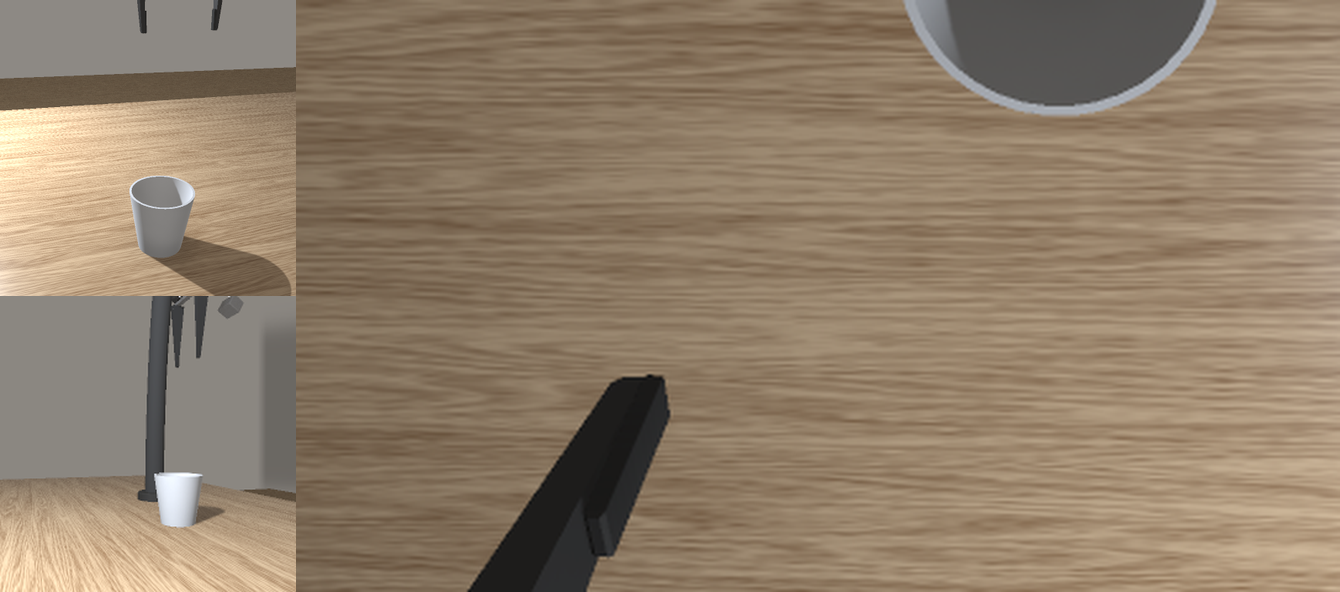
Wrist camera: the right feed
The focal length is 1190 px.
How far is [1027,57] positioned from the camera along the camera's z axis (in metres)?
0.352

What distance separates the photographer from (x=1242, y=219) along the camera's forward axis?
1.434ft

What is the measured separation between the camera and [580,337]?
0.527m

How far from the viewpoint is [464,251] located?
0.512 m

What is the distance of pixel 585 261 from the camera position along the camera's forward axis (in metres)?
0.504

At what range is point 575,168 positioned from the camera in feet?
1.575

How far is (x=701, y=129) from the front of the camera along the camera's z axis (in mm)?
460
